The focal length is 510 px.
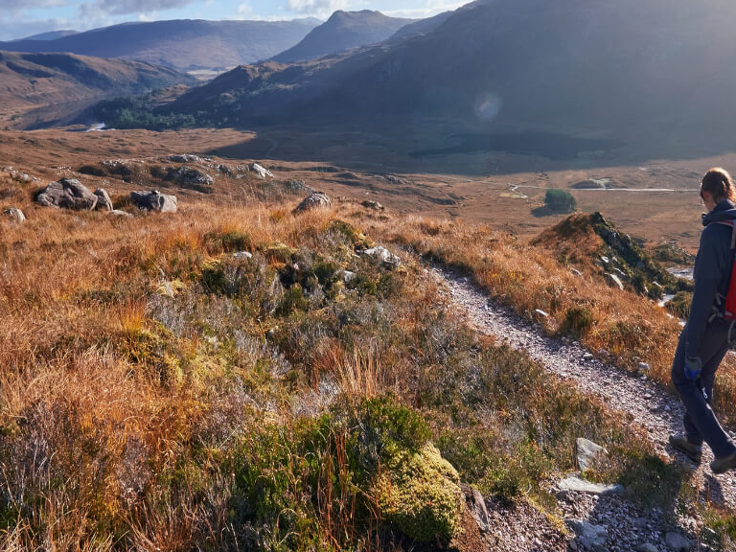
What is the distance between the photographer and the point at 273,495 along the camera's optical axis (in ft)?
8.33

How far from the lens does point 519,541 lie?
3.16 m

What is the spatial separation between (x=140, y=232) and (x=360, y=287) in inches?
223

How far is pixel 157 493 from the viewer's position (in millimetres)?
2609

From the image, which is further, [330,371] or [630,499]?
[330,371]

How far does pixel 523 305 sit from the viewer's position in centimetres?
1000

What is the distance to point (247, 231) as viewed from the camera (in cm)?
1027

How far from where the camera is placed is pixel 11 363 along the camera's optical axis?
3.79 m

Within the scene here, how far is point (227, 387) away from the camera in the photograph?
3926 mm

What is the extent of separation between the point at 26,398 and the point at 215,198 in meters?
37.5

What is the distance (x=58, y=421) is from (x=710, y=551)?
4429mm

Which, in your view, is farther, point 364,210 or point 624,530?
point 364,210

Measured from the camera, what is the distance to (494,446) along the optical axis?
4290mm

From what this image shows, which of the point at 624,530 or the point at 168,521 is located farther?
the point at 624,530

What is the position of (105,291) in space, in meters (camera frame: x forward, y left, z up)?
(5.67, 2.96, -0.19)

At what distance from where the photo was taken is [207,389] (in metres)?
3.81

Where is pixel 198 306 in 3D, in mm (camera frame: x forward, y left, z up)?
(6201, 2085, -382)

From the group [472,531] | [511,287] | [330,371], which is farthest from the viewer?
[511,287]

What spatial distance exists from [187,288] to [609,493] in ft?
18.3

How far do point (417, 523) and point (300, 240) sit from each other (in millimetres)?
8817

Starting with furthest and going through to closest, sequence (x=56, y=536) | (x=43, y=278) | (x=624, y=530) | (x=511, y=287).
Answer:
(x=511, y=287), (x=43, y=278), (x=624, y=530), (x=56, y=536)

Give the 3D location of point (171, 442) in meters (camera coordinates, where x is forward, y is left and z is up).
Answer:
(3.09, 1.23, -1.04)

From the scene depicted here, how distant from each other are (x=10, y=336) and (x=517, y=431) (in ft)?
14.5
